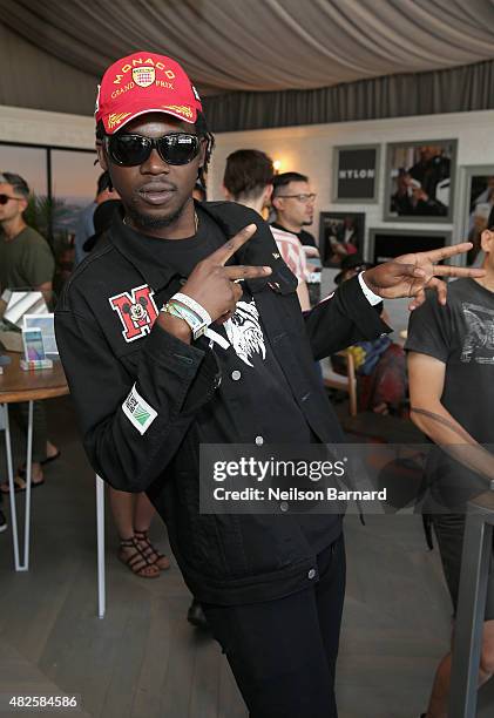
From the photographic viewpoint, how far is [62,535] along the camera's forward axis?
12.1ft

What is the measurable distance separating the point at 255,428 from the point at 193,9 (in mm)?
6539

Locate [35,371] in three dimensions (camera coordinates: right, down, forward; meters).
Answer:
(-0.86, 0.05, 2.95)

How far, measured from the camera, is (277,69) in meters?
7.81

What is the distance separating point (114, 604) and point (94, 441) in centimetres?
201

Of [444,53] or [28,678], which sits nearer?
[28,678]

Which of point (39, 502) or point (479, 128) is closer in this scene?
point (39, 502)

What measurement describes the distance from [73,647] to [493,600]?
165 centimetres

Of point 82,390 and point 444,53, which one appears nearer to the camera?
point 82,390

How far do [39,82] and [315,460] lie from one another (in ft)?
29.3

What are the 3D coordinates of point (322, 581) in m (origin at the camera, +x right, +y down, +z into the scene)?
(0.15, 0.45, 1.45)

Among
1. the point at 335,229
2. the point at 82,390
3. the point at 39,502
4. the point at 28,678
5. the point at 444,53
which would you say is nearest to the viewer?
the point at 82,390

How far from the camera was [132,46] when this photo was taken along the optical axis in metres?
8.07

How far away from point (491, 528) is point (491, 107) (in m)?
6.81

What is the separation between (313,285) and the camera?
4102 millimetres

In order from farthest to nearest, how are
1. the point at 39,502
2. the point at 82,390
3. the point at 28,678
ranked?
the point at 39,502
the point at 28,678
the point at 82,390

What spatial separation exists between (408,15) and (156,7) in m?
2.53

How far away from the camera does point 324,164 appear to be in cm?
831

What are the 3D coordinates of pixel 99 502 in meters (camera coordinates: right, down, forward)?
(-0.58, 0.56, 2.82)

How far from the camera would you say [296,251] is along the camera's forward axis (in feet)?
11.2

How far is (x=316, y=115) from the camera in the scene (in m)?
8.60

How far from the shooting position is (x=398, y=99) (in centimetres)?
776

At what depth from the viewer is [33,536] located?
12.0 ft
